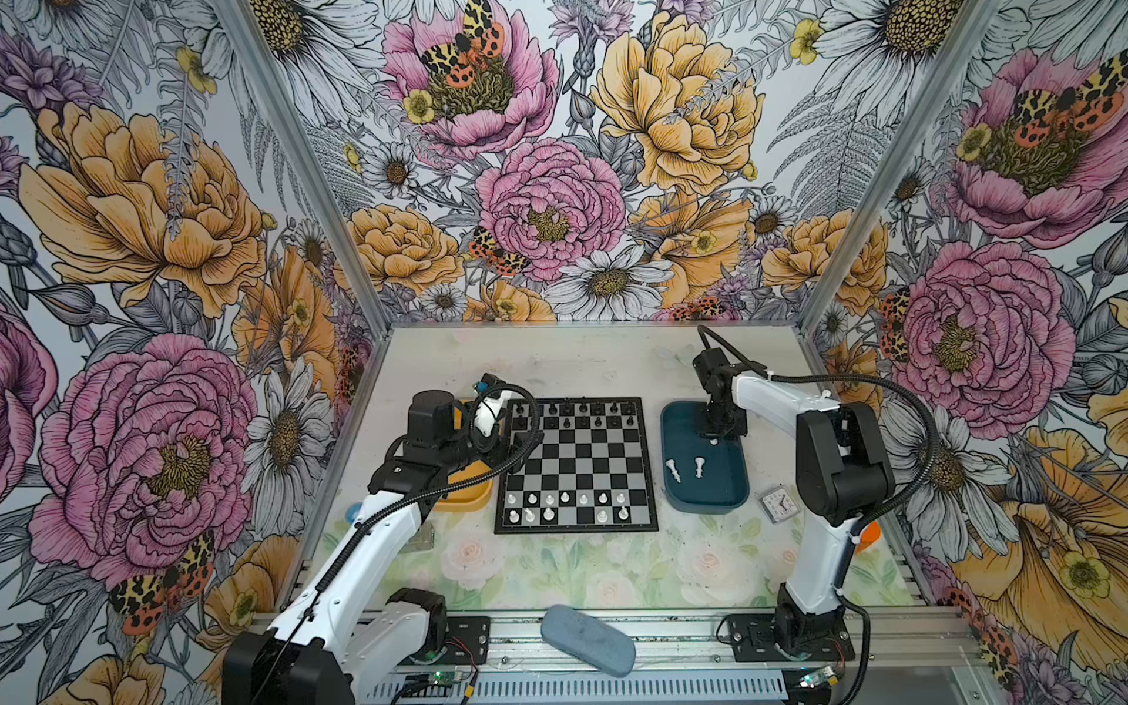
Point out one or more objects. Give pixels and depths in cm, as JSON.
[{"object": "white chess piece lying", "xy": [670, 461], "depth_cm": 95.3}, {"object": "black white chessboard", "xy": [588, 472], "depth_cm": 93.7}]
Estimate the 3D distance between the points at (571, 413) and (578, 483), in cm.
17.3
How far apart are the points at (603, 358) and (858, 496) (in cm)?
70.7
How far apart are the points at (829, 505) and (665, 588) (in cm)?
39.7
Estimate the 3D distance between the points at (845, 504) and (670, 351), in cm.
68.1
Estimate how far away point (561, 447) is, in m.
0.973
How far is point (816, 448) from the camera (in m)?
0.530
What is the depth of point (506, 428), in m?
1.006
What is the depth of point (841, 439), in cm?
57.6
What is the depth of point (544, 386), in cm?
110.3
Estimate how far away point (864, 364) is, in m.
1.042
